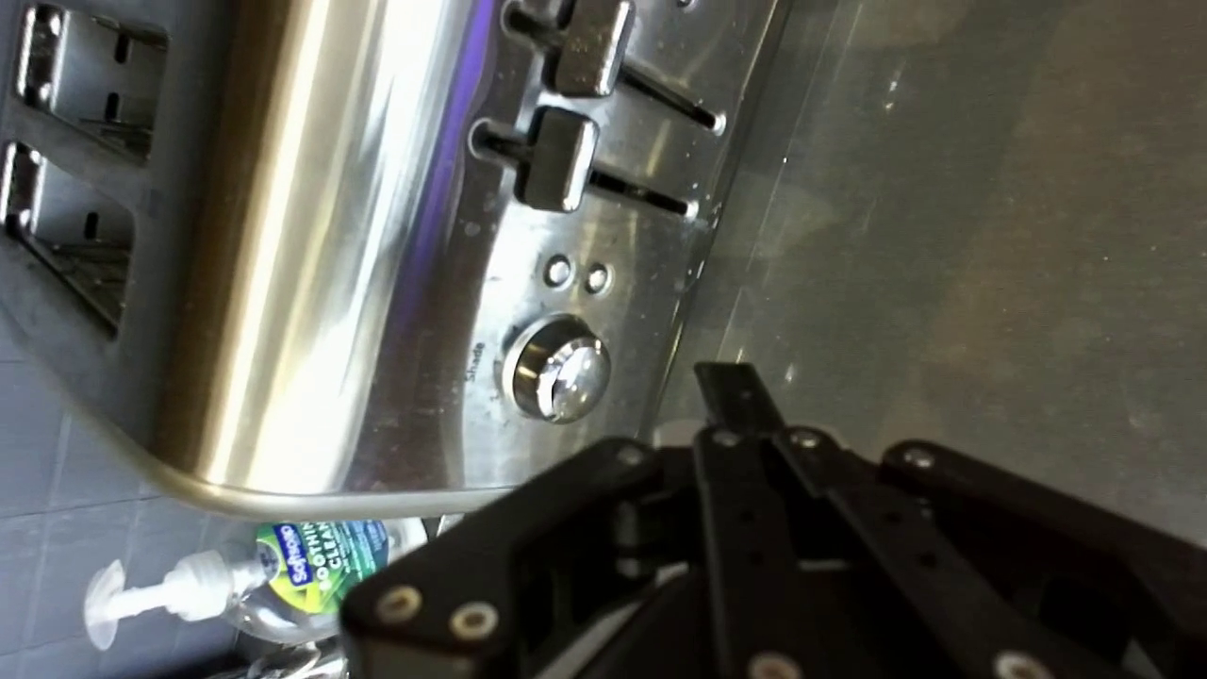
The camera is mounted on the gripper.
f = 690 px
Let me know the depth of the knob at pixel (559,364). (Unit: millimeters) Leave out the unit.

232

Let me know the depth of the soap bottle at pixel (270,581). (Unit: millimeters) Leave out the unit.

357

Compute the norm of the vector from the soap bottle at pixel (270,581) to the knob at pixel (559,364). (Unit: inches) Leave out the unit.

9.1

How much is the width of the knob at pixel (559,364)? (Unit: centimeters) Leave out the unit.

3.6

